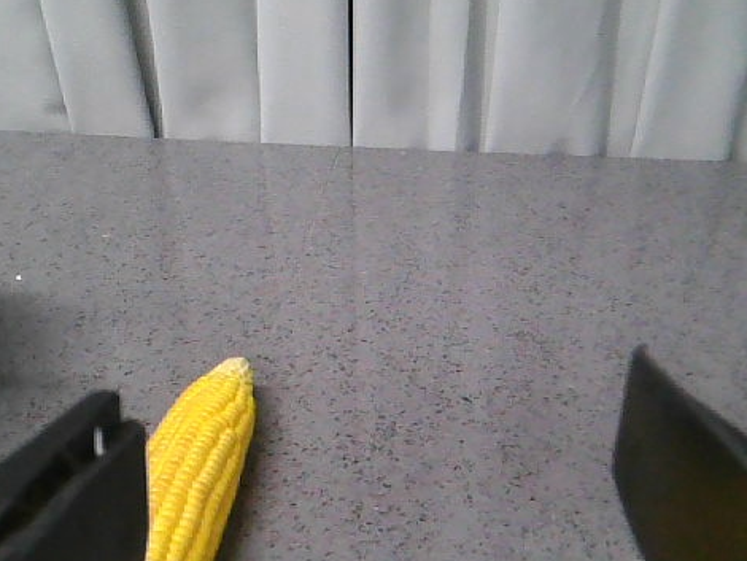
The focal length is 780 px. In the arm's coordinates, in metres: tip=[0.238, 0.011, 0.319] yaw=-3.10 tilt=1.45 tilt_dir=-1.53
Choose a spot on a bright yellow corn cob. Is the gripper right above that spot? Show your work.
Bright yellow corn cob: at (197, 447)
Where the gripper would land: below the picture
Offset right in the picture ≈ -0.083 m
Offset up in the picture ≈ 0.177 m
Picture right, in the arm's axes = (cos(yaw), sin(yaw)) = (cos(-3.10), sin(-3.10)) = (-0.999, -0.042)
Picture up, in the arm's axes = (-sin(yaw), cos(yaw)) = (0.042, -0.999)
Move = offset right × picture right + offset up × picture up = -0.083 × (-0.999, -0.042) + 0.177 × (0.042, -0.999) = (0.090, -0.173) m
Goal = tip + move = (0.238, 0.011) + (0.090, -0.173) = (0.328, -0.162) m
Length of the move = √(0.090² + (-0.173)²) = 0.195 m
Lined up (within 0.02 m)? 0.195 ≥ 0.02, so no
